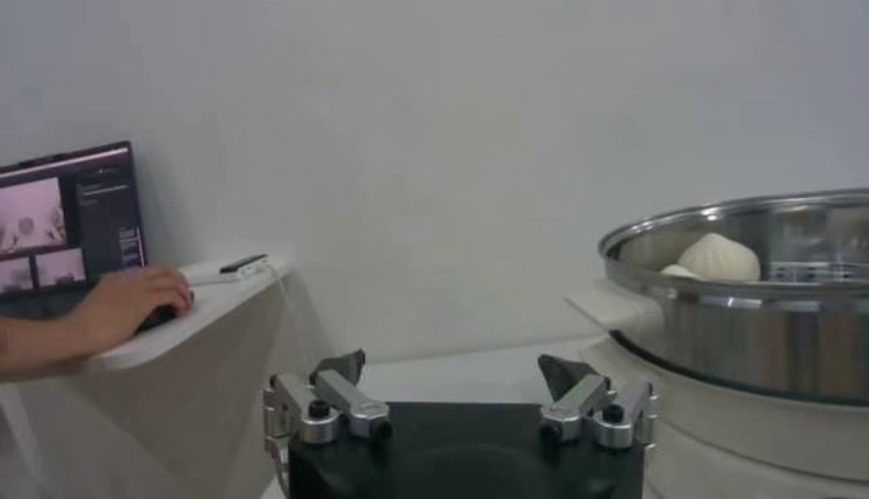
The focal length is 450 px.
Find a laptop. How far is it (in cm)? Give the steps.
Pixel: (69, 214)
Endpoints: (55, 155), (76, 296)
Apparent span = sqrt((76 - 55)^2 + (296 - 155)^2) = 143 px
Real span ≈ 24.1 cm
Depth = focal length * real span / apparent span = 450 * 24.1 / 143 = 75.8 cm
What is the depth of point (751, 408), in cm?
30.0
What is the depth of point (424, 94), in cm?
67.8
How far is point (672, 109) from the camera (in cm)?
64.0
